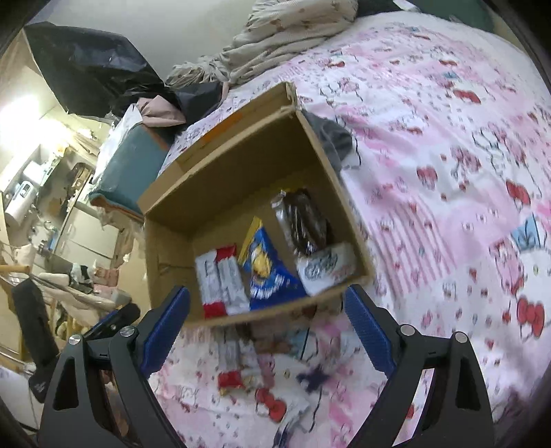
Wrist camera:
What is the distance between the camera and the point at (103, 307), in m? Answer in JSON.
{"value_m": 1.158}
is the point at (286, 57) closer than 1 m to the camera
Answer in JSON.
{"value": true}
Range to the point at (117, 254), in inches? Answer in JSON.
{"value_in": 85.4}
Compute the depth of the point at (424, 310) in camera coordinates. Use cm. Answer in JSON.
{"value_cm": 15.8}
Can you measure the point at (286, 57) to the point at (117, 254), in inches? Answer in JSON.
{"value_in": 105.1}
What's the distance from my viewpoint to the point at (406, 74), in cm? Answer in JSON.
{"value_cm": 27.8}
